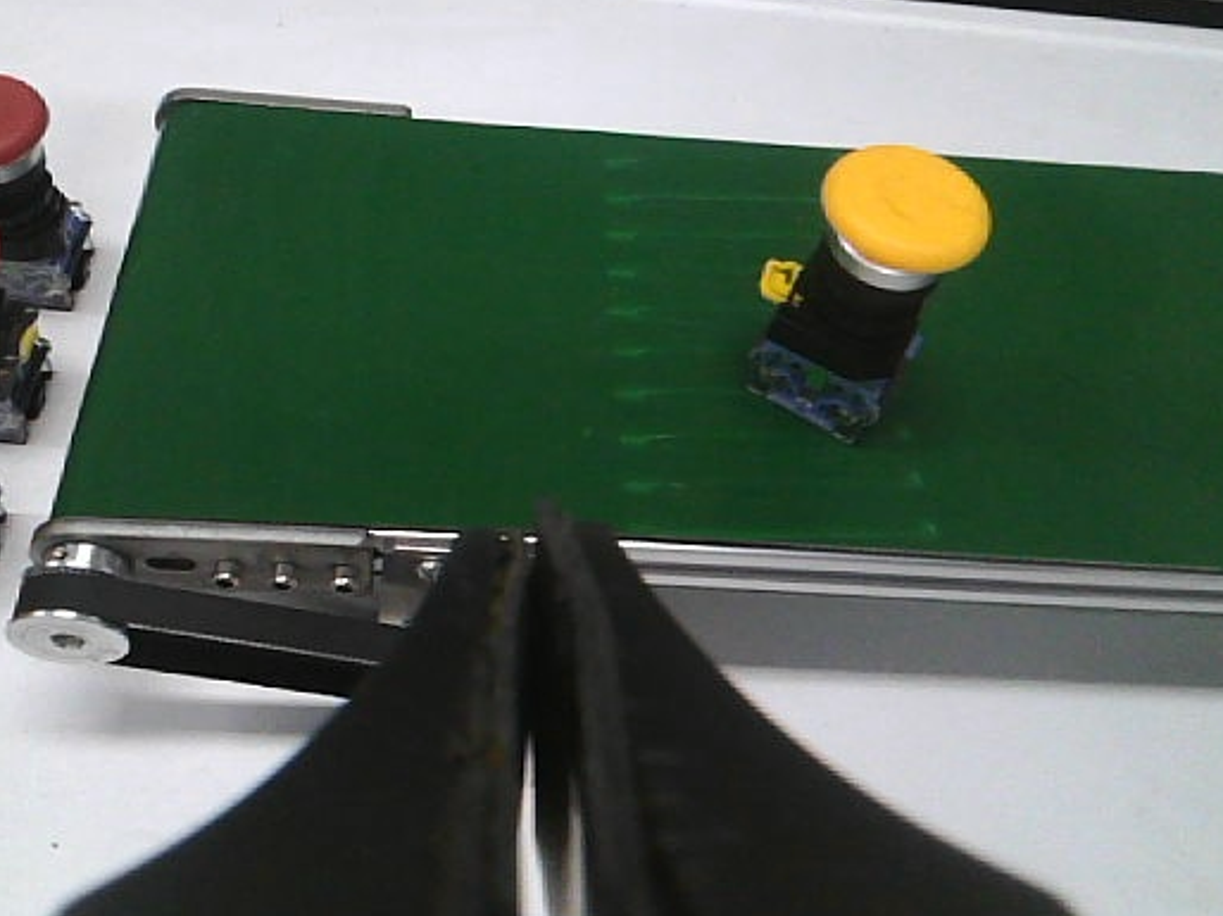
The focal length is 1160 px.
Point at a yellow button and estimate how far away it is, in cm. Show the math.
Location: (900, 203)
Opposite edges: (824, 209), (988, 209)
Size in the image = 988 - 824 = 164 px
True size ≈ 3.7 cm
Distance from the camera = focal length · true size / size in the image = 1160 · 3.7 / 164 = 26.2 cm
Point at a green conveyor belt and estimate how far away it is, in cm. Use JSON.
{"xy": [384, 322], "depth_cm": 32.7}
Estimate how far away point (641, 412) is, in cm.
31.6
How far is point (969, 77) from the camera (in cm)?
52.6
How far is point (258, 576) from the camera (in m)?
0.289
